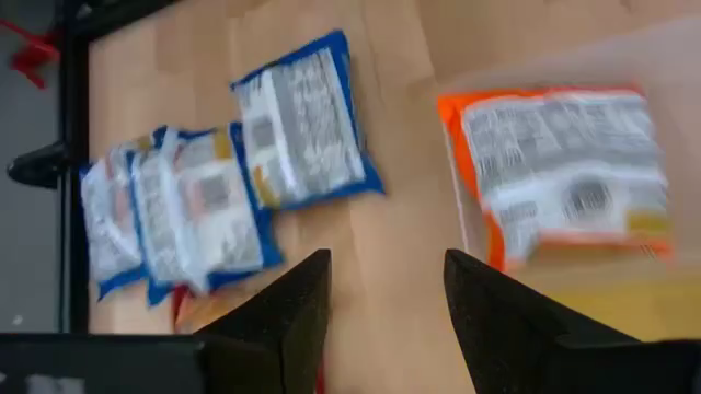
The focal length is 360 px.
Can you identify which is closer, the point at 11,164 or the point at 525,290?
the point at 525,290

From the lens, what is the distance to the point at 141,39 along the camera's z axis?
408mm

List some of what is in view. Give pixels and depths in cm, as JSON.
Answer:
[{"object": "orange-and-white packet", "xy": [564, 174], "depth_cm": 19.0}]

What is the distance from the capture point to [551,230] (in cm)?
19.1

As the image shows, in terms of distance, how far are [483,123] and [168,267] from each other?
261 millimetres

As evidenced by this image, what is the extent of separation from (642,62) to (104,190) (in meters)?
0.45

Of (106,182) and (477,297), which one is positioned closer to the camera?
(477,297)

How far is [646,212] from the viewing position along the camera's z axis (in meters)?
0.20

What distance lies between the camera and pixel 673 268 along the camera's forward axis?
22.1cm

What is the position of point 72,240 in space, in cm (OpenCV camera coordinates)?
(-29.2, 4.1, 36.4)

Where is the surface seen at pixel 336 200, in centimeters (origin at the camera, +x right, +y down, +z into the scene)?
(-1.4, 0.0, 29.8)

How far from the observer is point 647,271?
22.4 cm

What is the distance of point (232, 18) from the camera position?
1.219 ft

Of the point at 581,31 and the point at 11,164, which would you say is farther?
the point at 11,164

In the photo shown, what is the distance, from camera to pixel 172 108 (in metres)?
0.37

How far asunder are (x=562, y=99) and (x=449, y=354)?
0.604 ft

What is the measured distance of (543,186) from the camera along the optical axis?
0.19m

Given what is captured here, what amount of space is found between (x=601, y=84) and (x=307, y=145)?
21.8cm
